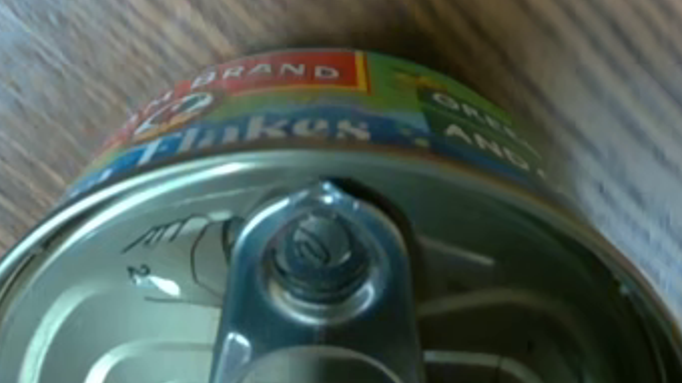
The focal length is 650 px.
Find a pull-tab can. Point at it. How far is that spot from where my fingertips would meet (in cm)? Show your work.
Where the fingertips would meet: at (313, 335), depth ≈ 9.5 cm
Pull-tab can: at (311, 285), depth ≈ 5.8 cm
Ahead = object depth − fingertip depth = 5.8 − 9.5 = -3.7 cm
Right of the fingertips ≈ 0.0 cm
Down from the fingertips ≈ -1.8 cm
Straight-line distance = √(ahead² + right² + down²) = √((-3.7)² + 0.0² + (-1.8)²) = 4.1 cm
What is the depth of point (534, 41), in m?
0.084
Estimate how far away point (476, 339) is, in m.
0.061
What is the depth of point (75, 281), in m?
0.060
